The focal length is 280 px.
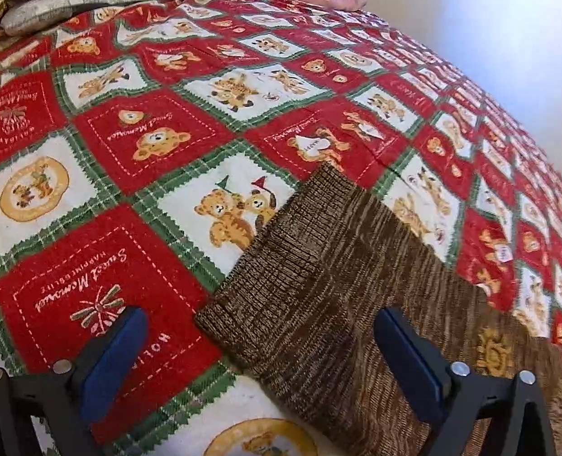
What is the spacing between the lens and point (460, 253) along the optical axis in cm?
18.4

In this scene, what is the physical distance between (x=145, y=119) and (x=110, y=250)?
10.1 centimetres

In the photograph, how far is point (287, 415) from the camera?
93mm

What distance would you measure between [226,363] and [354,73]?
35.1cm

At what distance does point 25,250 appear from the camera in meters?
0.089

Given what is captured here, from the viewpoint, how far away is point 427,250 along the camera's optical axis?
0.169 meters

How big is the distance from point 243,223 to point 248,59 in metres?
0.217

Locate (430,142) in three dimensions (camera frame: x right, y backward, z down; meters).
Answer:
(0.169, -0.269, -0.094)

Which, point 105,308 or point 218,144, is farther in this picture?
point 218,144

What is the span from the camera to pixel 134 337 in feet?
0.278

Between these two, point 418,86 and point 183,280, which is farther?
point 418,86

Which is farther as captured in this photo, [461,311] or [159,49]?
[159,49]

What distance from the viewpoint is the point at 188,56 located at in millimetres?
231

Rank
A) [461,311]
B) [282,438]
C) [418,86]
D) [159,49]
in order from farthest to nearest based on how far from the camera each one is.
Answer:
[418,86] > [159,49] > [461,311] > [282,438]

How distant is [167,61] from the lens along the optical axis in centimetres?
21.6

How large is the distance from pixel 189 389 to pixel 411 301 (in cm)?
12.3

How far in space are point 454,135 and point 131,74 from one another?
384 millimetres

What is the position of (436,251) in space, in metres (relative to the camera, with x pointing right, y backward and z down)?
(0.111, -0.176, 0.016)

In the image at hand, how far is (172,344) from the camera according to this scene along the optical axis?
9.5 cm

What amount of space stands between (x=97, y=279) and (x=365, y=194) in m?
0.158

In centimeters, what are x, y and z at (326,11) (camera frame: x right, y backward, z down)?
(13.8, -57.7, -58.4)

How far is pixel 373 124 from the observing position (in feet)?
0.806

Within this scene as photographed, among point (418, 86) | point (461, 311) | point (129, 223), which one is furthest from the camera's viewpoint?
point (418, 86)
